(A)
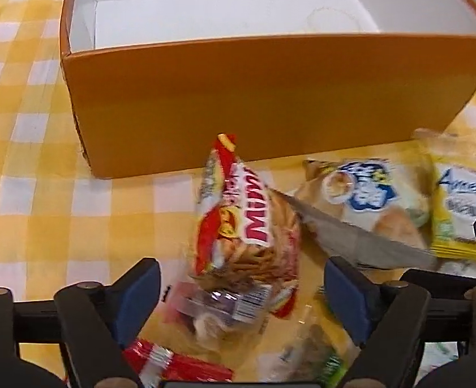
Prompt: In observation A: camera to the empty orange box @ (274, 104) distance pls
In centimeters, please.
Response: approximately 25.0 centimeters

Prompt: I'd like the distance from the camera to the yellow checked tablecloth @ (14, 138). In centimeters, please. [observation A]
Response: approximately 28.5 centimeters

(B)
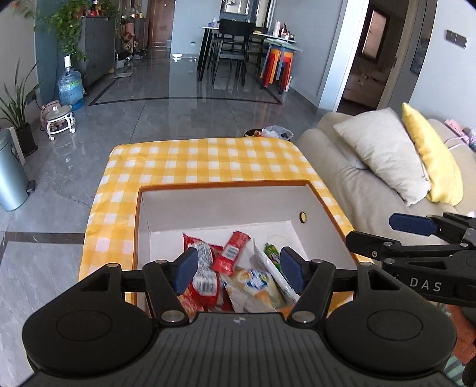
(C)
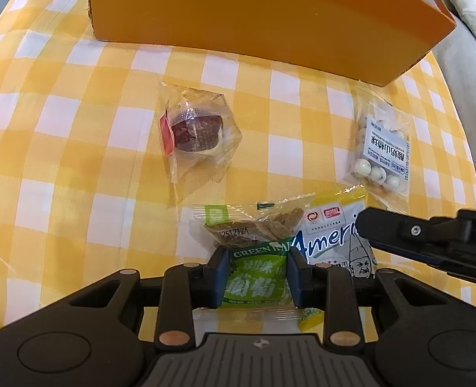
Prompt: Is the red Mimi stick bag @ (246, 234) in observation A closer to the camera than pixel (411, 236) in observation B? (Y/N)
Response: Y

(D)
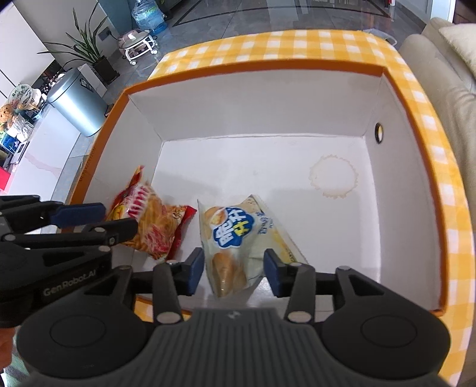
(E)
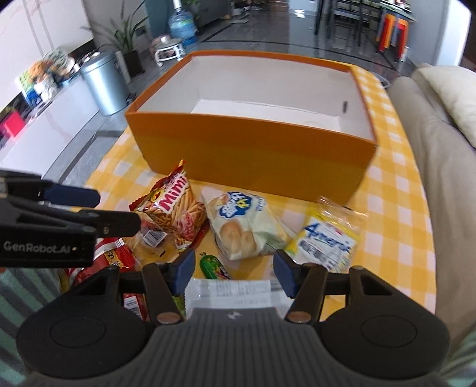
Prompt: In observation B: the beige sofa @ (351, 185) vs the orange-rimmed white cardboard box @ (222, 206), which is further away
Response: the beige sofa

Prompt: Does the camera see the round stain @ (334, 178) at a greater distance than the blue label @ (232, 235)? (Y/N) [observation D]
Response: Y

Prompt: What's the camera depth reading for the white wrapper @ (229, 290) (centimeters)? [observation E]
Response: approximately 19.6 centimeters

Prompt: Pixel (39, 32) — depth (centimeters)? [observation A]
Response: approximately 34.7 centimeters

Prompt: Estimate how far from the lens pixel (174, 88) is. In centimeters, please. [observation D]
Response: approximately 21.3 centimeters

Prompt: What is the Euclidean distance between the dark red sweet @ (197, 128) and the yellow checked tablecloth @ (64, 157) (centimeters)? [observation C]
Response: approximately 9.1 centimeters

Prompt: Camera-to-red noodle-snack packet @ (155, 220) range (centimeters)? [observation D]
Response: approximately 21.1 centimeters

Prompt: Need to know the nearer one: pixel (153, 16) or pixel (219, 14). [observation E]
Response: pixel (153, 16)

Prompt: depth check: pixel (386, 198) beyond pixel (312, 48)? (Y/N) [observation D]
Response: N

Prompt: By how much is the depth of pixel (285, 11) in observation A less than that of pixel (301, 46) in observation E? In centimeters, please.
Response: 134.9 centimeters

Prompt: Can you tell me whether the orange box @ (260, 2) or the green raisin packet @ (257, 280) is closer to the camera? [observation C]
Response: the green raisin packet

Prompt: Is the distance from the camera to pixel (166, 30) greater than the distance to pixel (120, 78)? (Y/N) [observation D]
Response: Y

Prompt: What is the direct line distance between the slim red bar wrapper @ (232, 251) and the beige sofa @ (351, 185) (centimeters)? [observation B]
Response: approximately 52.8 centimeters

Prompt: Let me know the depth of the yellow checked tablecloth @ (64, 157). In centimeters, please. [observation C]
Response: approximately 16.5 centimeters

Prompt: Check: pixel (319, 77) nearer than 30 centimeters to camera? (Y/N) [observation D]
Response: Y

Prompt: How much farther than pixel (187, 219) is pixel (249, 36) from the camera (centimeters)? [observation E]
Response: approximately 173.1 centimeters

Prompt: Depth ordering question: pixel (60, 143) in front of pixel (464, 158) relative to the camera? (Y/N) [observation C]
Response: Y

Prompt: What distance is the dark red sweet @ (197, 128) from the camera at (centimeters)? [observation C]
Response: approximately 16.3 centimeters

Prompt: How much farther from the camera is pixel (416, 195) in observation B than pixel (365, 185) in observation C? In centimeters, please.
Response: 33.9 centimeters

